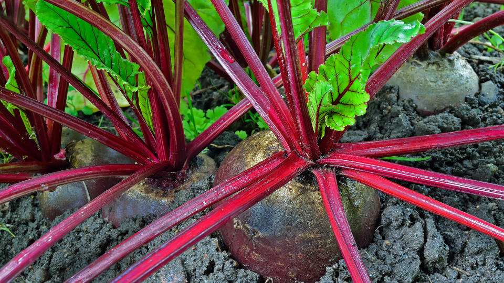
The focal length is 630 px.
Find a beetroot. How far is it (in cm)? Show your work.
Pixel: (157, 193)
Edge pixels: (104, 218), (214, 164)
Span in pixels = √((214 − 104)² + (218 − 164)²) = 123 px
True span ≈ 7.6 cm
Depth = focal length × true span / span in pixels = 630 × 7.6 / 123 = 38.9 cm
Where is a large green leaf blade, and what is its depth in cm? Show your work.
Pixel: (352, 75)
Edge pixels: (313, 124), (396, 20)
Span in pixels = √((396 − 313)² + (124 − 20)²) = 133 px
True span ≈ 6.6 cm
Depth = focal length × true span / span in pixels = 630 × 6.6 / 133 = 31.3 cm
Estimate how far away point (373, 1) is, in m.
0.37
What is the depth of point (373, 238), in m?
0.37
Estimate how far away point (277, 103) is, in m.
0.34
